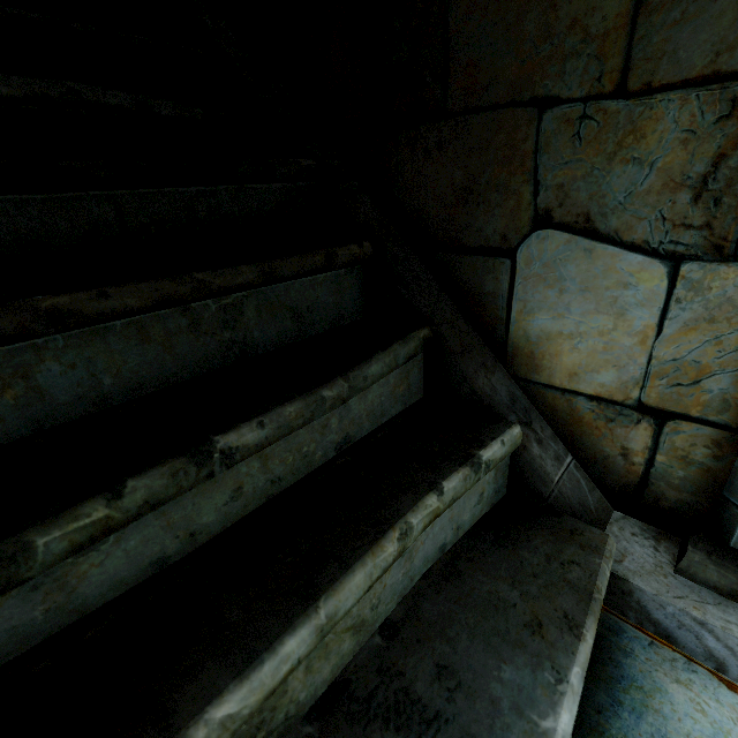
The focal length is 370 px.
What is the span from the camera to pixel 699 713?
907 millimetres

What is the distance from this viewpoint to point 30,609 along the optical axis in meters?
0.61

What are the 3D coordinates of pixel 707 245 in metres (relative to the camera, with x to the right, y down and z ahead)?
(0.88, -0.32, 0.96)

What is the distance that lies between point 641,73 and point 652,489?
4.05 ft

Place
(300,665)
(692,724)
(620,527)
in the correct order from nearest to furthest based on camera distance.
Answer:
(300,665), (692,724), (620,527)

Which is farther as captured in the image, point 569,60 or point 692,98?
point 569,60

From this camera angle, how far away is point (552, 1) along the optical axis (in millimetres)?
1012

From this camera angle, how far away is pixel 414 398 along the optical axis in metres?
1.35

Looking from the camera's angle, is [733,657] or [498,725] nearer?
[498,725]

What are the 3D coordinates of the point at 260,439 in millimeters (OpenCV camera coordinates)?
(-254, 165, 860)

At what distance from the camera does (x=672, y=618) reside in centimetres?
102

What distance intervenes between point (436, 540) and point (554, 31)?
1450 mm

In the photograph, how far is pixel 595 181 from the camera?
1.08m

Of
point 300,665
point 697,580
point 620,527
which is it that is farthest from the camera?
point 620,527

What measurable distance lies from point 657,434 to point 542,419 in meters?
0.34

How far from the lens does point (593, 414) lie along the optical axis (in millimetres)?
1308

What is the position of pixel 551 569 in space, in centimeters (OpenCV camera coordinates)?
(50, 54, 100)

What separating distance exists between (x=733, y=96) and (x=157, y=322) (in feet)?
4.79

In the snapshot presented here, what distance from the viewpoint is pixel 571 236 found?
117 cm

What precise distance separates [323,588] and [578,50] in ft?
4.87

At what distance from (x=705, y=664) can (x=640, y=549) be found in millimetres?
289

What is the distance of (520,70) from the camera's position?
1.12 meters
